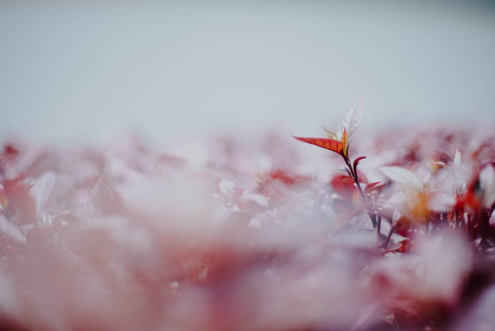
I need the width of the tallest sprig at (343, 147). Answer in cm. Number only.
5
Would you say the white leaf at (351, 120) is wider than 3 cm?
no
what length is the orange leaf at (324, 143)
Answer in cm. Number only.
4
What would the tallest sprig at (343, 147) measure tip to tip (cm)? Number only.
10
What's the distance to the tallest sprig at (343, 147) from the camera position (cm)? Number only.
24
